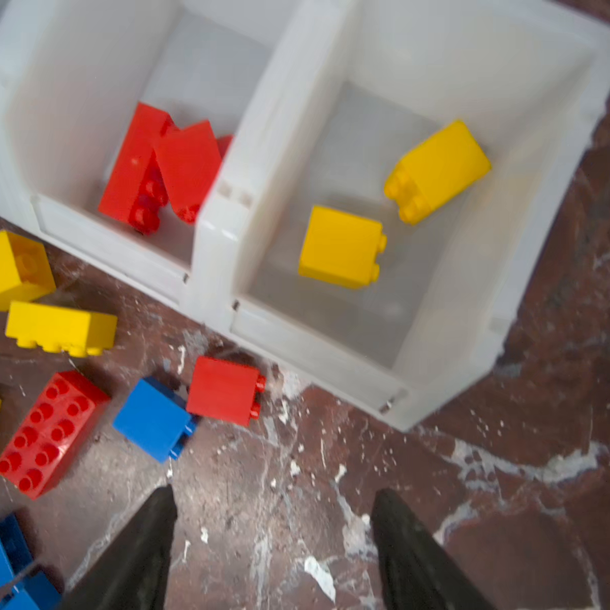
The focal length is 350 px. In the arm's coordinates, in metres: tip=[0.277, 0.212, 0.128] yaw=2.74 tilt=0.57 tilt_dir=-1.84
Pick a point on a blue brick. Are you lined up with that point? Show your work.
Blue brick: at (154, 420)
Going straight down, the gripper lands at: (281, 411)
Gap right in the picture: about -0.074 m
Gap up in the picture: about -0.002 m
Picture right, in the arm's axes = (cos(yaw), sin(yaw)) = (cos(2.74), sin(2.74)) = (-0.920, 0.391)
Picture up, in the arm's axes = (-sin(yaw), cos(yaw)) = (-0.391, -0.920)
Move = gap right * picture right + gap up * picture up = -0.074 * (-0.920, 0.391) + (-0.002) * (-0.391, -0.920) = (0.069, -0.027) m
New position = tip + move = (0.277, 0.212) + (0.069, -0.027) = (0.346, 0.185) m
Length of the move = sqrt(0.069^2 + (-0.027)^2) = 0.074 m
Lined up (within 0.02 m)? 0.074 >= 0.02, so no
